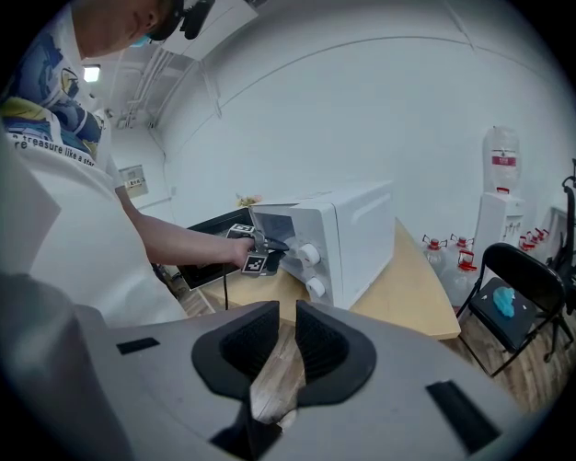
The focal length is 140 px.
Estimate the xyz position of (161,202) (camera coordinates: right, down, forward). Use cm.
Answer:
(-236.1, -52.0, 204.9)

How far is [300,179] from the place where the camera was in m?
1.13

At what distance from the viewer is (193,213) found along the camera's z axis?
1.99m

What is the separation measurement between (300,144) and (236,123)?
76.1cm

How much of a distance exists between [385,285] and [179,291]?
2534mm

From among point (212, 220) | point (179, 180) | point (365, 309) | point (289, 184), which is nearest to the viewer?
point (365, 309)

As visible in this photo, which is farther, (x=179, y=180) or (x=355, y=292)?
(x=179, y=180)

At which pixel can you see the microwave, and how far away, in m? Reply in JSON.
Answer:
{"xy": [362, 226], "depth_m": 0.232}

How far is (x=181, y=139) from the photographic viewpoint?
5.258ft

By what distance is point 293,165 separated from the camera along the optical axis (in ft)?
3.62

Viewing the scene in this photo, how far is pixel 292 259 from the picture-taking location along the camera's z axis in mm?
431

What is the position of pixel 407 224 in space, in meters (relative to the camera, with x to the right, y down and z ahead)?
(0.871, -0.048, 0.837)

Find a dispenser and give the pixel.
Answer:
(498, 179)

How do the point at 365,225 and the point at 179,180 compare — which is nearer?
the point at 365,225

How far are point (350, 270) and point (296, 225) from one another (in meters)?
0.13

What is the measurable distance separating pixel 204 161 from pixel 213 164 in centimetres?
18.4

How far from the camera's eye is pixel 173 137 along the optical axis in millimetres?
1684

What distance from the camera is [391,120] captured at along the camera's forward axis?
681 mm

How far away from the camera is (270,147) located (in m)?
1.12
